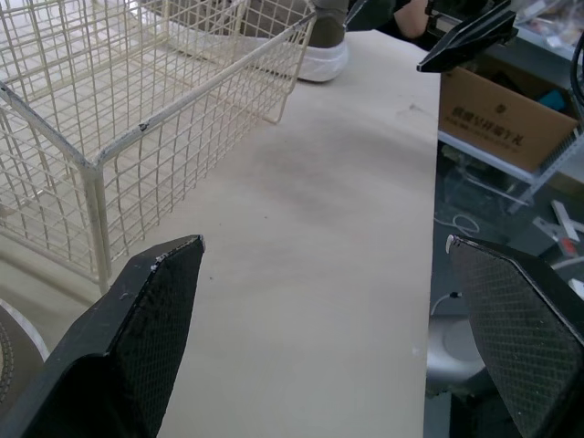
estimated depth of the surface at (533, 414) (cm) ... 6.7
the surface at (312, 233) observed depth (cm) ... 27.7
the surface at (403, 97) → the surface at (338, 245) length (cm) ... 31.6
